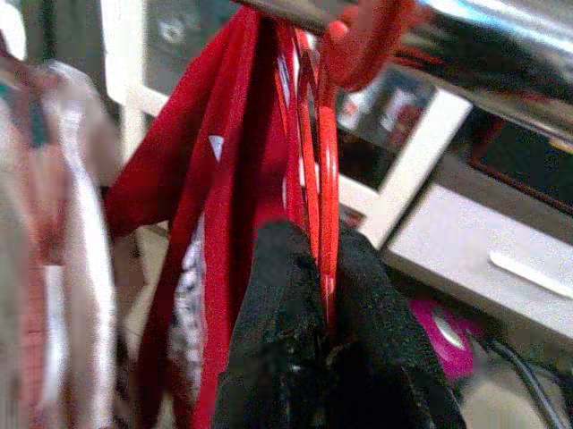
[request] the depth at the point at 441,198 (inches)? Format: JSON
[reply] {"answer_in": 29.9}
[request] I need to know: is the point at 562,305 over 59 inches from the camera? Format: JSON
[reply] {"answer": false}
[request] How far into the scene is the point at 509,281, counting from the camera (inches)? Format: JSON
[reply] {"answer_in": 31.5}
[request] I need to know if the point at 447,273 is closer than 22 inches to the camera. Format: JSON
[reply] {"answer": false}
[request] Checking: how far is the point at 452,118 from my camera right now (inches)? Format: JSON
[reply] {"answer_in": 25.7}
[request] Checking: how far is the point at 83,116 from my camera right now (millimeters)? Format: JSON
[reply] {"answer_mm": 231}
